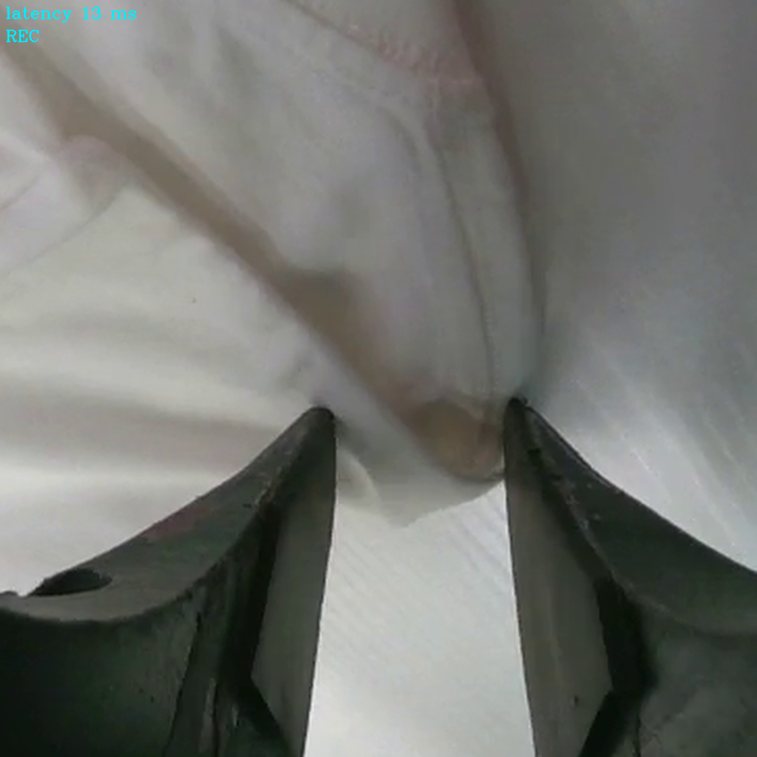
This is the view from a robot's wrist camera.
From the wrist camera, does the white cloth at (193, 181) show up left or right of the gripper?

Relative to my fingers, the white cloth at (193, 181) is on my left.

